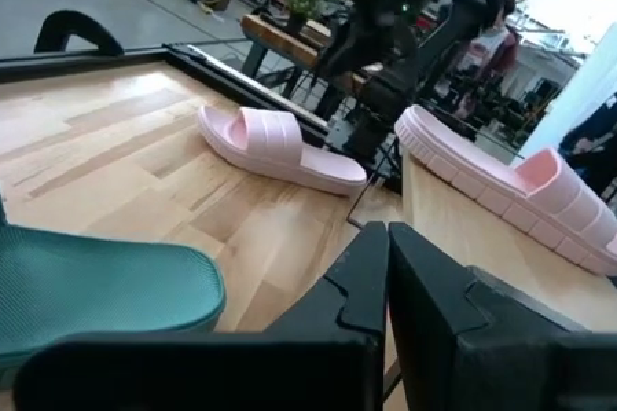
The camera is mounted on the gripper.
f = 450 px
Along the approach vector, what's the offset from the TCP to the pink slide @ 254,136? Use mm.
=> That'd be 420 mm.
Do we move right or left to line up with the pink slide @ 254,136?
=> Left for the pink slide @ 254,136.
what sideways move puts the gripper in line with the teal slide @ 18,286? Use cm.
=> Something like 19.1 cm left.
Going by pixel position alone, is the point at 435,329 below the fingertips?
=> Yes.
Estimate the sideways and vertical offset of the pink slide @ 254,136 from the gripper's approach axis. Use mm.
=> Go 131 mm left and 93 mm down.
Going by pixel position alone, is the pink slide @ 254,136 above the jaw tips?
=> Yes.
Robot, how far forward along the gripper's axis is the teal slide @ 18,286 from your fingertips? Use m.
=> 0.103 m from the fingertips.
